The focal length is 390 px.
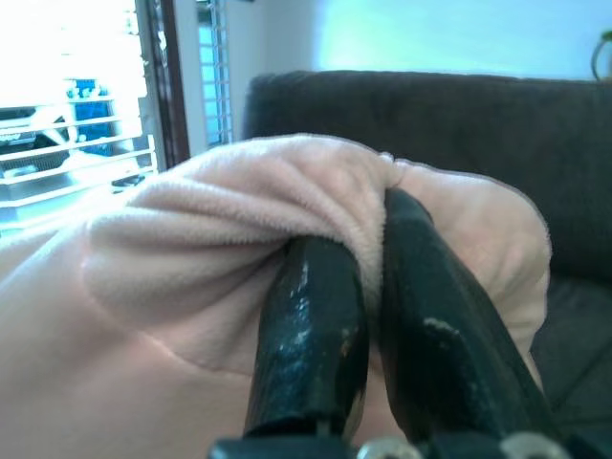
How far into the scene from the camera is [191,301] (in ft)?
0.260

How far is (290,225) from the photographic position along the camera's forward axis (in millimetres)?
72

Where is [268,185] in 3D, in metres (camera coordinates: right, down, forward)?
(-0.007, -0.007, 0.074)

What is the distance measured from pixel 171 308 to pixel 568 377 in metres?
0.512

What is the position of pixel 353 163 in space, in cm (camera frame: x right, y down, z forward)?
(1.0, -1.2, 8.0)

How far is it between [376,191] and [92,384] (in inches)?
2.93

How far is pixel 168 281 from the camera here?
0.077 metres

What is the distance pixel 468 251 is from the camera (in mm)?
89

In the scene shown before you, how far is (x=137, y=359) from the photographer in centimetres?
8.2

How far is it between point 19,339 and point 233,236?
56mm

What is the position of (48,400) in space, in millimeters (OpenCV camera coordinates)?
(-56, 40, 84)

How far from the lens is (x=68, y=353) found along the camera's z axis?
8.4 centimetres

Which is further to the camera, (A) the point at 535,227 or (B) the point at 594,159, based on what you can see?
(B) the point at 594,159

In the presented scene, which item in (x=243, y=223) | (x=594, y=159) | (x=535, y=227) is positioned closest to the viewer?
(x=243, y=223)

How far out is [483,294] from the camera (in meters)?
0.063

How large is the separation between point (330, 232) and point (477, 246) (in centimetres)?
4.1

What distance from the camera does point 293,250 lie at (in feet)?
0.232

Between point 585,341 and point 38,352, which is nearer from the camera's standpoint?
point 38,352

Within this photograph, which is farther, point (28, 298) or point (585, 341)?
point (585, 341)

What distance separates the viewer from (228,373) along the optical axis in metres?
0.082

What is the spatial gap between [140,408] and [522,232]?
0.097m

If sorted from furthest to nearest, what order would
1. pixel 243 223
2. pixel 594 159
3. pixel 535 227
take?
pixel 594 159 → pixel 535 227 → pixel 243 223

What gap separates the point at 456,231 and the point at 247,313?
52 millimetres
